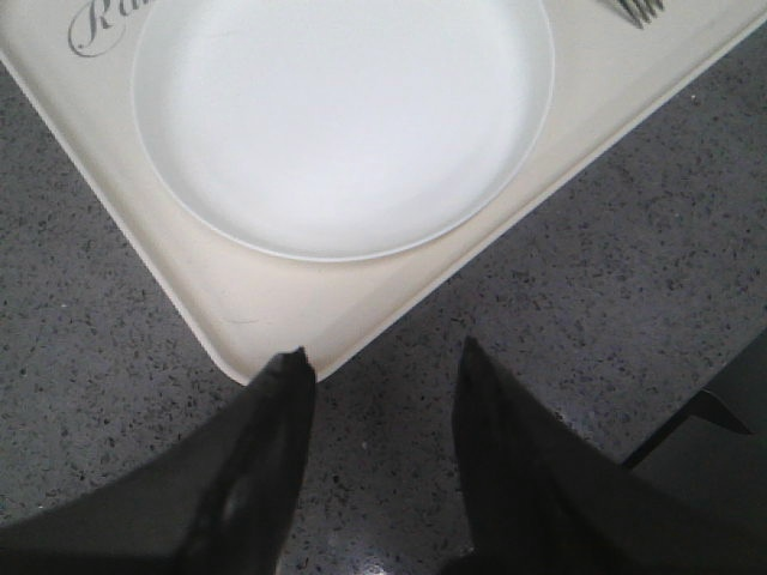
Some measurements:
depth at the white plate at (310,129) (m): 0.270
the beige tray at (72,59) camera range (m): 0.295
